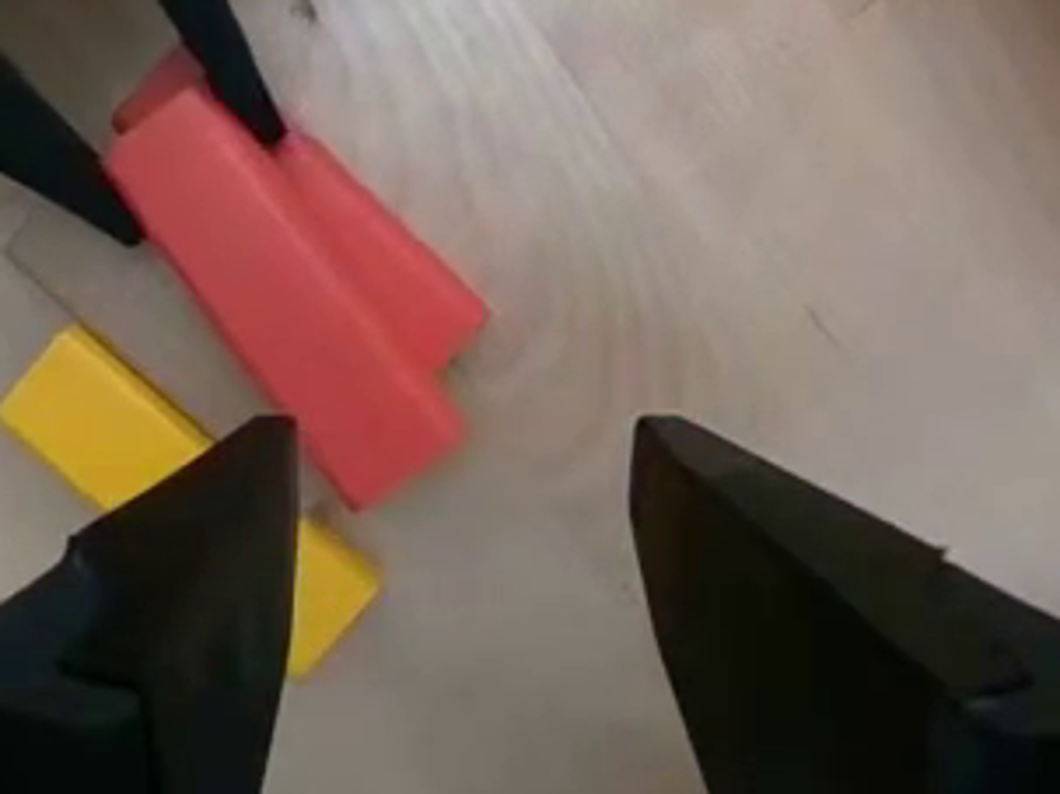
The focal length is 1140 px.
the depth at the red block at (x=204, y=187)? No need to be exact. 190 millimetres.
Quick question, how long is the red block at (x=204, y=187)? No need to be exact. 74 millimetres.
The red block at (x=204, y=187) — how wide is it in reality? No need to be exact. 22 millimetres.
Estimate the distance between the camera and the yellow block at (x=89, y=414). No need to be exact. 201 millimetres.
